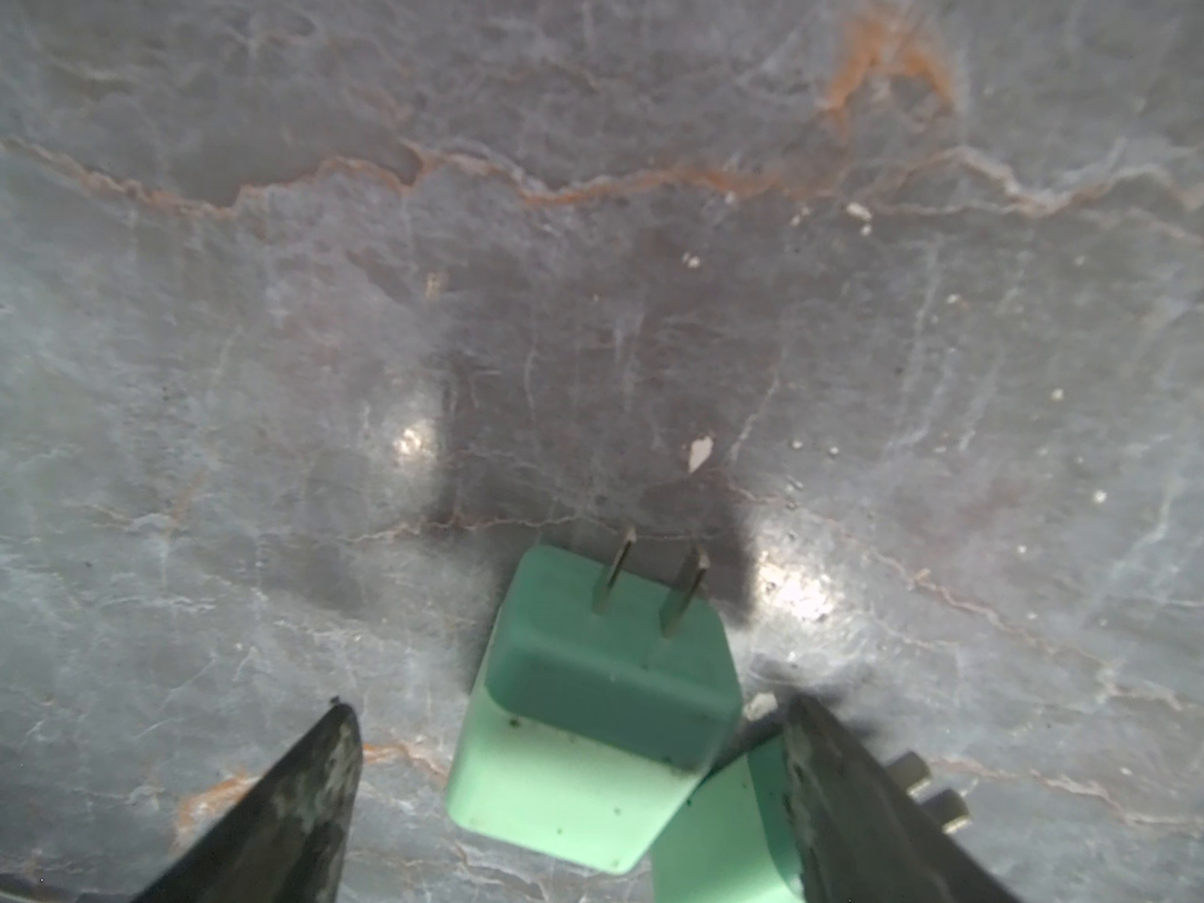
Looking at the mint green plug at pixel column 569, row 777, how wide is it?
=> around 41 mm
